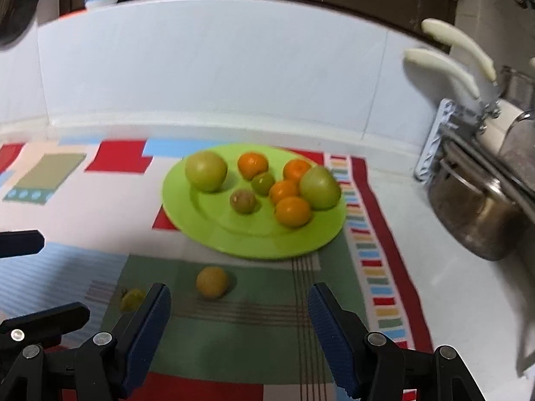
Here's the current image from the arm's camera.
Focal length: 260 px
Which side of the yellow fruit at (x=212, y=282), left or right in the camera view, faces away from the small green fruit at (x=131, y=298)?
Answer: Right.
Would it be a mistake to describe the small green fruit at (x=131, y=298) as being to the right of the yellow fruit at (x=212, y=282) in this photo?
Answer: Yes.
